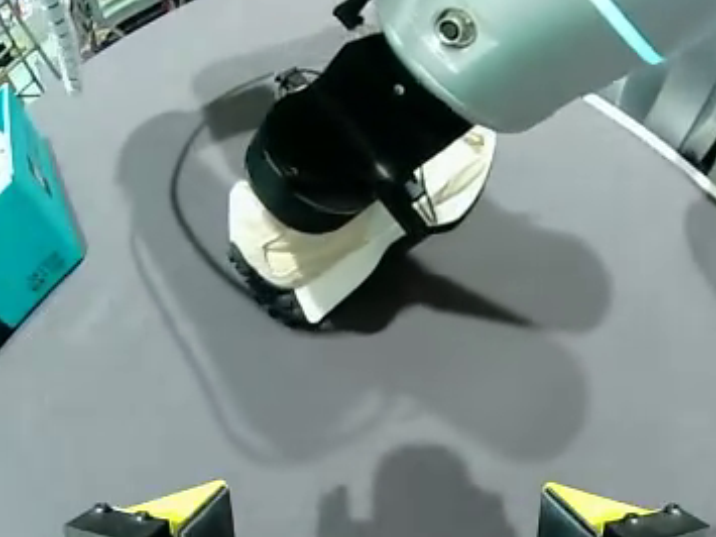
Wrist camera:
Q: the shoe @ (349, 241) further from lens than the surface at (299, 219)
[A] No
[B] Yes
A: [B] Yes
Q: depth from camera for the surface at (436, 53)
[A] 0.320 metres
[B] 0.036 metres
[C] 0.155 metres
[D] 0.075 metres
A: [C] 0.155 metres
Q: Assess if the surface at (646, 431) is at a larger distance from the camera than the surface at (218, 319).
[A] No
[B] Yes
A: [A] No
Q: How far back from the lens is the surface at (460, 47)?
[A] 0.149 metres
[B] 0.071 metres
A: [A] 0.149 metres
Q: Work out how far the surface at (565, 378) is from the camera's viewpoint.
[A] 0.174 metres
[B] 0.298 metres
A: [B] 0.298 metres
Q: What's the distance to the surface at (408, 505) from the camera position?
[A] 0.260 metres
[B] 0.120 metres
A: [A] 0.260 metres
